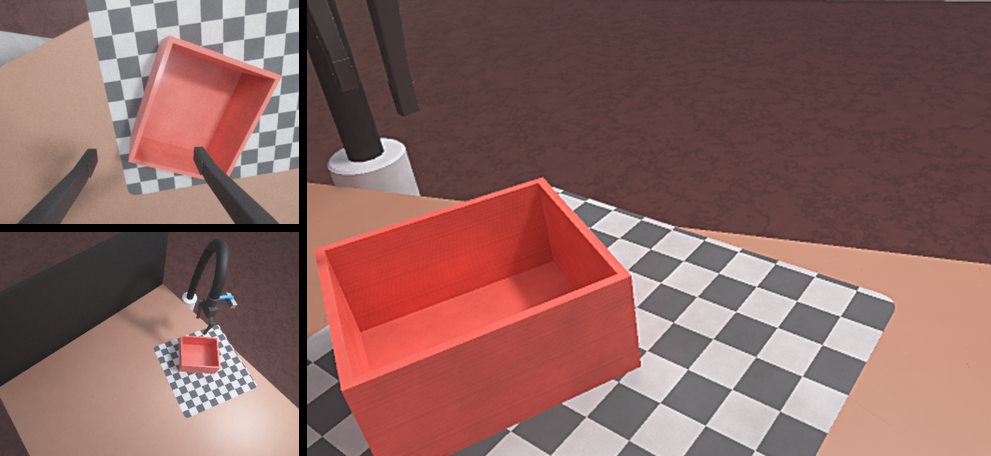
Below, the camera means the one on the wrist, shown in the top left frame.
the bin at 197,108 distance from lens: 34.4 cm
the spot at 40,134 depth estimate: 34.4 cm
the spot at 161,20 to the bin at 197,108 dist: 16.6 cm
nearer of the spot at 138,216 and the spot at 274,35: the spot at 274,35
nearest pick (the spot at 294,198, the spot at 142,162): the spot at 142,162
